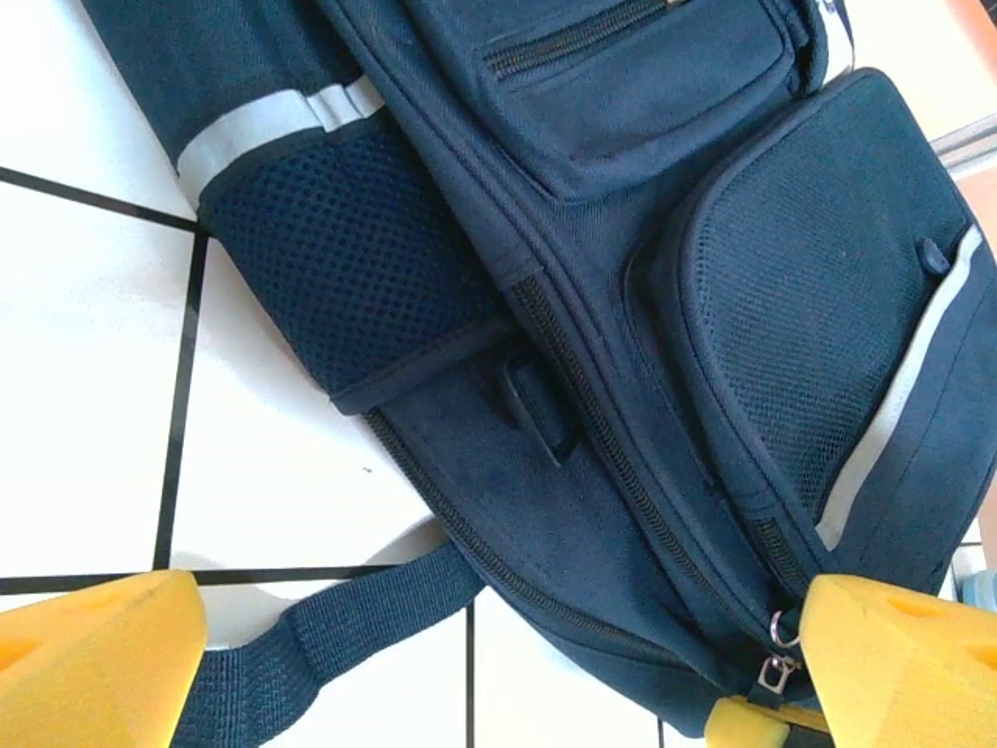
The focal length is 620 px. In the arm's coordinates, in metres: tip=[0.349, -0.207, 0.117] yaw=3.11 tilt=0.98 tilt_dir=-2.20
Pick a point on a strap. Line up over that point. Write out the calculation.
Strap: pixel (251, 692)
Spot straight below the gripper: (257, 586)
Gap right in the image ≈ -0.001 m
Gap up in the image ≈ -0.027 m
Image right, in the arm's axes = (cos(yaw), sin(yaw)) = (cos(3.11), sin(3.11)) = (-1.000, 0.032)
Image up, in the arm's axes = (-sin(yaw), cos(yaw)) = (-0.032, -1.000)
Move = gap right · image right + gap up · image up = -0.001 · (-1.000, 0.032) + (-0.027) · (-0.032, -1.000) = (0.002, 0.027) m
Goal = tip + move = (0.349, -0.207) + (0.002, 0.027) = (0.351, -0.180) m
Length of the move = √(0.002² + 0.027²) = 0.027 m
Lined up to begin with (within 0.02 m)? 0.027 ≥ 0.02, so no
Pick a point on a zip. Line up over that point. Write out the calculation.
Zip: pixel (527, 292)
Spot straight below the gripper: (257, 586)
Gap right in the image ≈ 0.037 m
Gap up in the image ≈ 0.074 m
Image right, in the arm's axes = (cos(yaw), sin(yaw)) = (cos(3.11), sin(3.11)) = (-1.000, 0.032)
Image up, in the arm's axes = (-sin(yaw), cos(yaw)) = (-0.032, -1.000)
Move = gap right · image right + gap up · image up = 0.037 · (-1.000, 0.032) + 0.074 · (-0.032, -1.000) = (-0.039, -0.073) m
Goal = tip + move = (0.349, -0.207) + (-0.039, -0.073) = (0.310, -0.280) m
Length of the move = √((-0.039)² + (-0.073)²) = 0.083 m
Lined up to begin with (within 0.02 m)? 0.083 ≥ 0.02, so no
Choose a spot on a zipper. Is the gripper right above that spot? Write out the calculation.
Zipper: pixel (510, 61)
Spot straight below the gripper: (257, 586)
Gap right in the image ≈ 0.026 m
Gap up in the image ≈ 0.140 m
Image right, in the arm's axes = (cos(yaw), sin(yaw)) = (cos(3.11), sin(3.11)) = (-1.000, 0.032)
Image up, in the arm's axes = (-sin(yaw), cos(yaw)) = (-0.032, -1.000)
Move = gap right · image right + gap up · image up = 0.026 · (-1.000, 0.032) + 0.140 · (-0.032, -1.000) = (-0.030, -0.139) m
Goal = tip + move = (0.349, -0.207) + (-0.030, -0.139) = (0.319, -0.346) m
Length of the move = √((-0.030)² + (-0.139)²) = 0.142 m
Lined up (within 0.02 m)? 0.142 ≥ 0.02, so no
